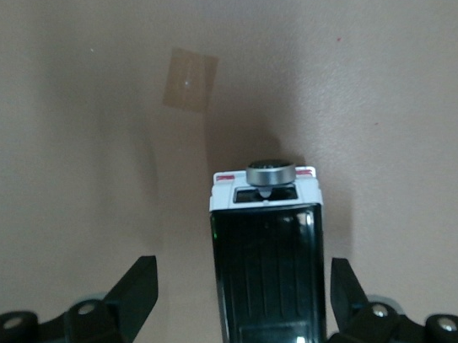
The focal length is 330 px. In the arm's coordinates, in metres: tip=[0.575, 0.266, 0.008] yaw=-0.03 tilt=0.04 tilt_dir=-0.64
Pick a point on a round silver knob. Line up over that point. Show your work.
Round silver knob: pixel (270, 174)
Where the gripper would land: (247, 269)
Offset right in the image: about 0.011 m
Offset up in the image: about 0.053 m
Image right, in the arm's axes = (cos(yaw), sin(yaw)) = (cos(-0.03), sin(-0.03)) = (1.000, -0.030)
Image up, in the arm's axes = (-sin(yaw), cos(yaw)) = (0.030, 1.000)
Move = offset right * image right + offset up * image up = 0.011 * (1.000, -0.030) + 0.053 * (0.030, 1.000) = (0.013, 0.053) m
New position = tip + move = (0.575, 0.266) + (0.013, 0.053) = (0.588, 0.319) m
Distance to move = sqrt(0.013^2 + 0.053^2) = 0.055 m
Lined up before the move (within 0.02 m)? 0.055 >= 0.02, so no
